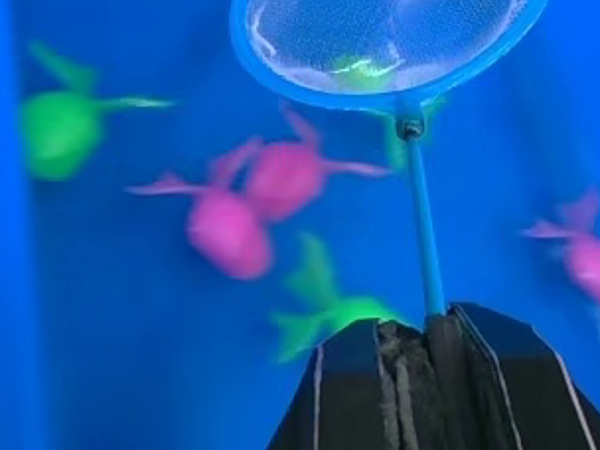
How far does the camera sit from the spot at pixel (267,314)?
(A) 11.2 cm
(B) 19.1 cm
(B) 19.1 cm
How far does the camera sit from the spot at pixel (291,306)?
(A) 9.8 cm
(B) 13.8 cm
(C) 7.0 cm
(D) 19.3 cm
(D) 19.3 cm
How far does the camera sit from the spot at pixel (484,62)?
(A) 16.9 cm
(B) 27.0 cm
(A) 16.9 cm
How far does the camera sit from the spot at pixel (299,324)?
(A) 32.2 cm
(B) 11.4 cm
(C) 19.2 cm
(C) 19.2 cm
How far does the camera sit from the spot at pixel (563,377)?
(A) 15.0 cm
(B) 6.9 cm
(B) 6.9 cm
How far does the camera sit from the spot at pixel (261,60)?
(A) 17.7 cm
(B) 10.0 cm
(A) 17.7 cm
